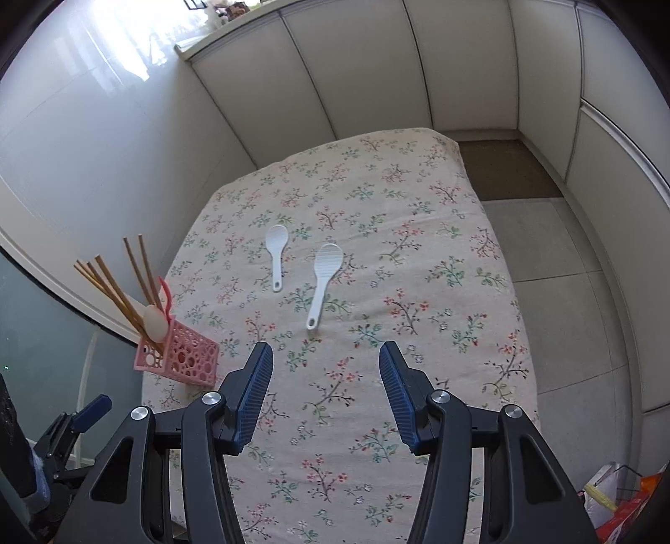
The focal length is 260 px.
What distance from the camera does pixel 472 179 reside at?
773 millimetres

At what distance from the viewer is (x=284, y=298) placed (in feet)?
1.201

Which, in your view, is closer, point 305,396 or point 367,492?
point 367,492

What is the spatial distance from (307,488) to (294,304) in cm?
24.4

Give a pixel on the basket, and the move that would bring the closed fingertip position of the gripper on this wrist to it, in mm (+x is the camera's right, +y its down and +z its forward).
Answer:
[180, 356], offset (-192, 59, 157)

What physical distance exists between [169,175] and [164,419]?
31.55 inches

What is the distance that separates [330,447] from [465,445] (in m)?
0.237

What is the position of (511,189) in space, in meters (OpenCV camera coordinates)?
(0.648, -0.328, 0.692)

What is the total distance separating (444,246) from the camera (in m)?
0.322

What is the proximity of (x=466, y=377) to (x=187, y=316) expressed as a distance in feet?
1.448

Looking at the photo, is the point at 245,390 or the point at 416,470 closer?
the point at 245,390

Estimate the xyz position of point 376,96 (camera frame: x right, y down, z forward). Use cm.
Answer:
(18.2, -69.3, 75.8)

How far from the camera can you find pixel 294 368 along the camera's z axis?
12.09 inches

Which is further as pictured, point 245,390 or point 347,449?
point 347,449

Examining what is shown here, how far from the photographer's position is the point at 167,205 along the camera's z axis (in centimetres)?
62.9

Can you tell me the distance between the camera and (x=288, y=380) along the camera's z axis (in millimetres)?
301

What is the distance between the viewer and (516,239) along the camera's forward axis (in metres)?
0.605

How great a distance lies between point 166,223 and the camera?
626mm
